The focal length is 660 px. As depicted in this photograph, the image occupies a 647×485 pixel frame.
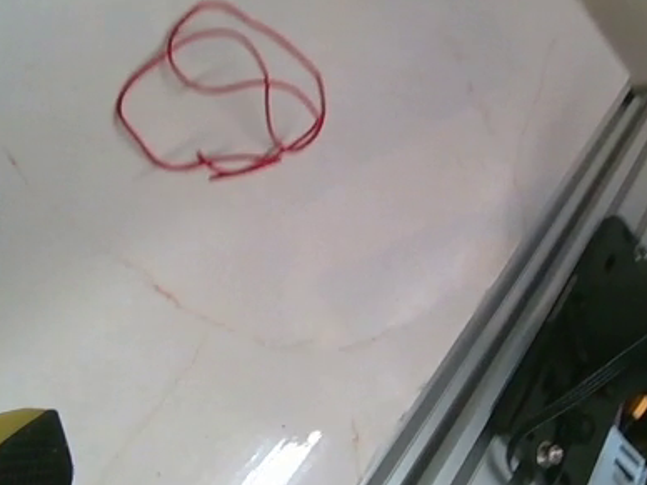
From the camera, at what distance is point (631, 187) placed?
481 millimetres

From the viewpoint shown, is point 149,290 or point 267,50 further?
point 267,50

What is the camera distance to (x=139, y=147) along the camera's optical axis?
0.908 feet

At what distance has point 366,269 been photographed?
0.324 metres

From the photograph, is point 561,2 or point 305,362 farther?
point 561,2

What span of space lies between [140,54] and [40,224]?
0.089 metres

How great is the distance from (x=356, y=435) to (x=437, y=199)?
0.138 m

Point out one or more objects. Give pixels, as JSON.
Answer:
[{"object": "red cable", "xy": [222, 107]}]

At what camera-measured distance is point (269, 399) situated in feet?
0.918

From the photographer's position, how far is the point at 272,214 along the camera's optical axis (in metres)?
0.304

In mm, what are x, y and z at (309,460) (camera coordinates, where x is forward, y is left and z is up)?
(282, 6, -91)

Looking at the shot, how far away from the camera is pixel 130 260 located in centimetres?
26.3

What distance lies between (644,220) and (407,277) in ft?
0.802

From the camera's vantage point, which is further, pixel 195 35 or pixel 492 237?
pixel 492 237

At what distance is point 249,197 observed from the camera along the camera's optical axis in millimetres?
299

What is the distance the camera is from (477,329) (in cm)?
35.4

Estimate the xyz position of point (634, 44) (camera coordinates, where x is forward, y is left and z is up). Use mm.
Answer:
(574, -287, 183)

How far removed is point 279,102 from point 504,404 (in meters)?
0.196
